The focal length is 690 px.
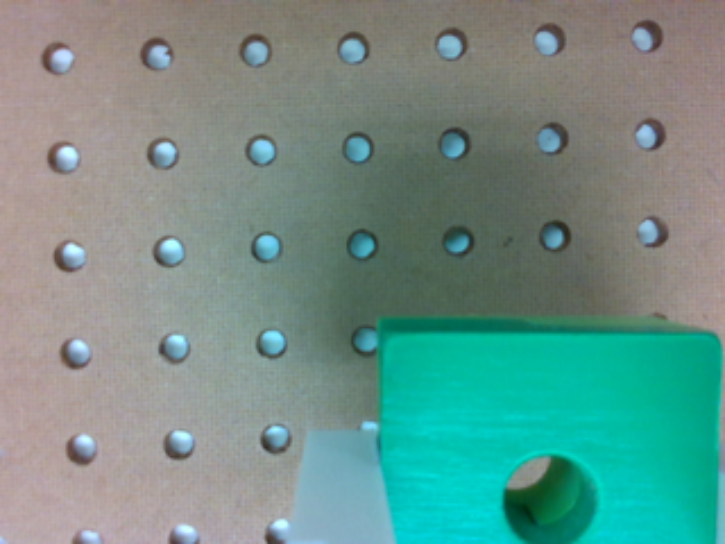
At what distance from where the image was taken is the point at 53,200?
0.18 metres

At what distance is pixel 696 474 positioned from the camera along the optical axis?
0.386 feet

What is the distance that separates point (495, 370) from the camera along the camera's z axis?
4.57 inches

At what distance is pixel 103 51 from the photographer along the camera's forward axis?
0.587 feet

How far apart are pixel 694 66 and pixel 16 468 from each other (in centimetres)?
20.5

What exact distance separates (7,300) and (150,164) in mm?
51

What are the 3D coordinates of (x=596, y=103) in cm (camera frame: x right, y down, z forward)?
(6.0, -4.3, 18.1)

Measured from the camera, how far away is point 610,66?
18.1 cm

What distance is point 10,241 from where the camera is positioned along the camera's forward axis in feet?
0.59

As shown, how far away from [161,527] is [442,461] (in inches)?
3.97

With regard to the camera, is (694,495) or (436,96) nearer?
(694,495)

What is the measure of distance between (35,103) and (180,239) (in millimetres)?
50

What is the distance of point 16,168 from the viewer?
18.0cm

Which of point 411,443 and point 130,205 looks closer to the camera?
point 411,443

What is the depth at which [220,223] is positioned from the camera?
0.18 meters

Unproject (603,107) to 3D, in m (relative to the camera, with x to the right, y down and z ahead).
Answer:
(0.062, -0.042, 0.181)

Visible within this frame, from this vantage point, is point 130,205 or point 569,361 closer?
point 569,361

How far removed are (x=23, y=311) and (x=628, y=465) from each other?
149 mm

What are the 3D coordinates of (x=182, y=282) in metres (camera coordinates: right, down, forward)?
(-0.047, 0.003, 0.182)

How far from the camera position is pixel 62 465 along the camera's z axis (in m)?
0.18

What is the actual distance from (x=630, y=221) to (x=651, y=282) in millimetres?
17
